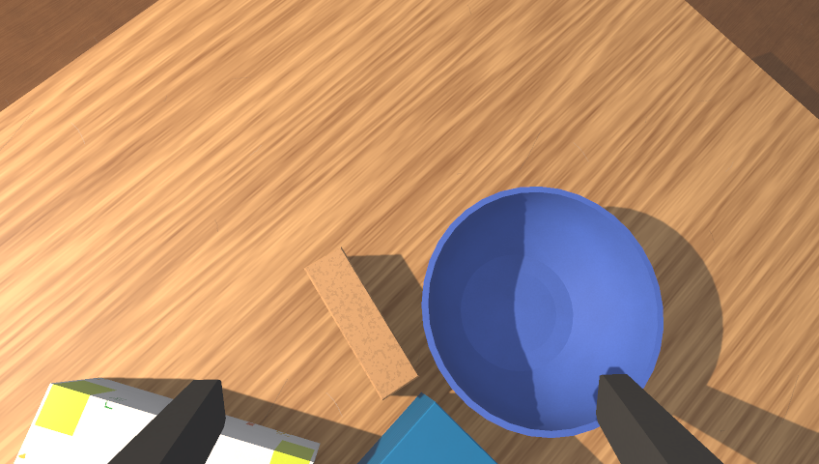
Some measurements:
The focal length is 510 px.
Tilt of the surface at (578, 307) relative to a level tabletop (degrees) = 39°
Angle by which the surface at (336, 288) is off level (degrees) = 0°
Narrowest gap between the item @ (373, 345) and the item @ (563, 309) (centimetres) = 1 cm
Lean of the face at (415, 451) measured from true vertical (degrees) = 90°
